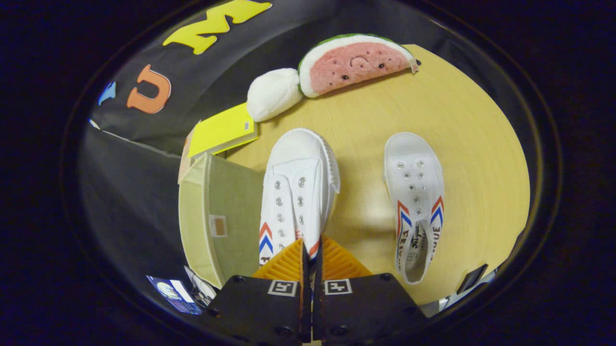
Please tell me the depth of the point at [276, 92] as seen from the camera. Measure in cm. A rough figure will do.
The depth is 30 centimetres.
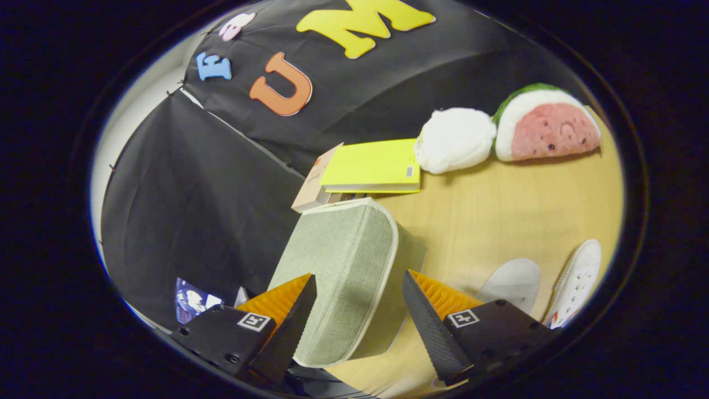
Please tell me the depth of the point at [405, 181] as seen from the camera. Measure in cm. A rough figure will do.
The depth is 35 centimetres.
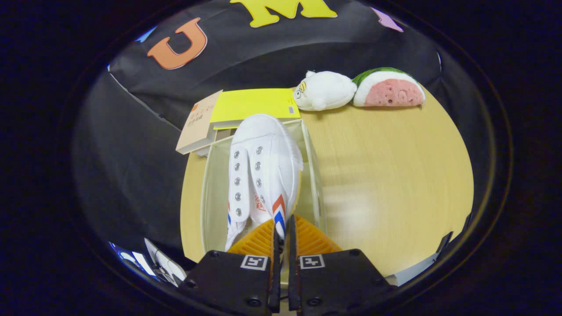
Please tell me the depth of the point at [243, 253] as seen from the camera. Measure in cm. A rough figure will do.
The depth is 7 centimetres.
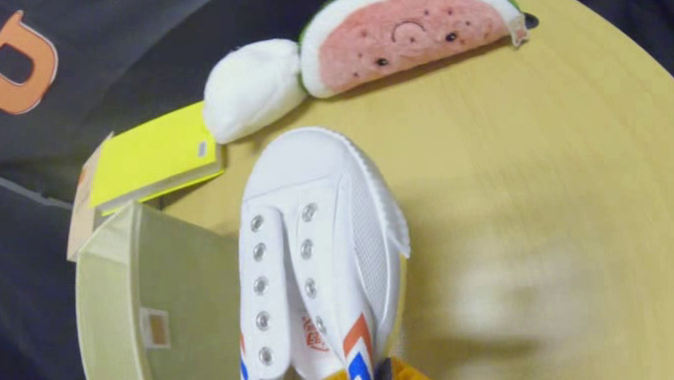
Please tell me the depth of the point at [519, 272] as seen from the camera. Measure in cm. A rough figure will do.
The depth is 13 centimetres.
